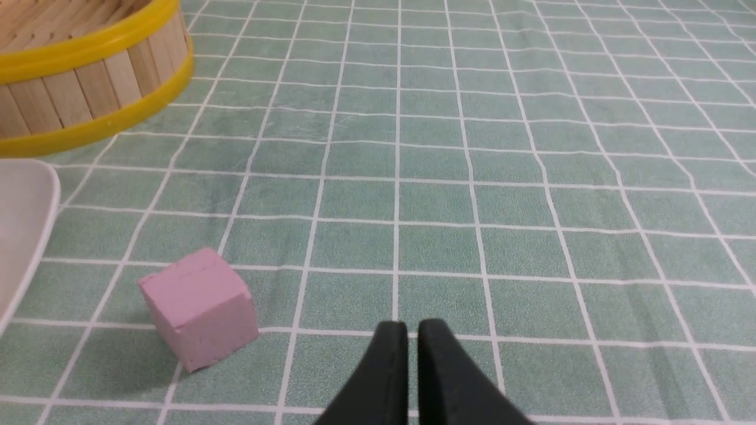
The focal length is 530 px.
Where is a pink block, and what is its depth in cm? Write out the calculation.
Location: (198, 308)
Edges: (177, 260), (227, 356)
Apparent size = √((227 − 177)² + (356 − 260)²) = 108 px
True size ≈ 4.8 cm
Depth = focal length × true size ÷ apparent size = 530 × 4.8 ÷ 108 = 23.6 cm
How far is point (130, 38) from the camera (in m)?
0.354
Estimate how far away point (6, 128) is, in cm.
33.5
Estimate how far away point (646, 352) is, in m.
0.256
